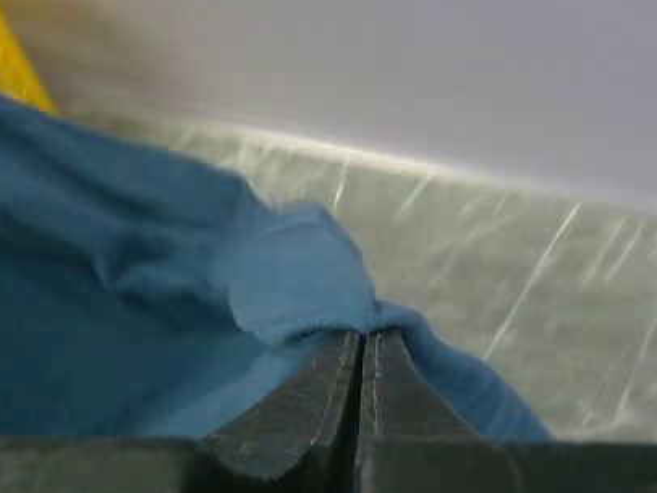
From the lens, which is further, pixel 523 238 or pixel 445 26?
pixel 523 238

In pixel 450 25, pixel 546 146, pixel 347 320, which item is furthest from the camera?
pixel 546 146

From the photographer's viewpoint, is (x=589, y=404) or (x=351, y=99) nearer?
(x=589, y=404)

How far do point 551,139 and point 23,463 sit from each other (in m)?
0.57

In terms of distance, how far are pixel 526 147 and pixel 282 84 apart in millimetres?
249

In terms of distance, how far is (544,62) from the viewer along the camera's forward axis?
48.3cm

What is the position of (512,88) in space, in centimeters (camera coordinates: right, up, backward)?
(15.4, 13.3, -52.2)

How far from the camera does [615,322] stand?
54.1cm

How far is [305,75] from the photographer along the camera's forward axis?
617 mm

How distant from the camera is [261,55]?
61.8 centimetres

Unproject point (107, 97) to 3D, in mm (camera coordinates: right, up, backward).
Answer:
(-261, 177, -783)

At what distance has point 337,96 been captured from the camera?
2.052 ft

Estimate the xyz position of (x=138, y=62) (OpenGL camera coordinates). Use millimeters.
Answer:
(-204, 200, -709)

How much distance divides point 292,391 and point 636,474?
2.76 inches

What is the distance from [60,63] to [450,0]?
506 millimetres

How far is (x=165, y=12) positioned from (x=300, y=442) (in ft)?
1.99

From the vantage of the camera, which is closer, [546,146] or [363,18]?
[363,18]

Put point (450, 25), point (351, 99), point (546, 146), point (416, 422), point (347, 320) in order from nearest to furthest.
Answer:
point (416, 422)
point (347, 320)
point (450, 25)
point (546, 146)
point (351, 99)

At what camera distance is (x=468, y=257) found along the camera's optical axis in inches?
23.62

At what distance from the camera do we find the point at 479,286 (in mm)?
583

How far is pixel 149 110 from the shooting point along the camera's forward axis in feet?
2.53

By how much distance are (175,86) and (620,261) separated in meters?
0.50

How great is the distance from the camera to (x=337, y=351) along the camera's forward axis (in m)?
0.12
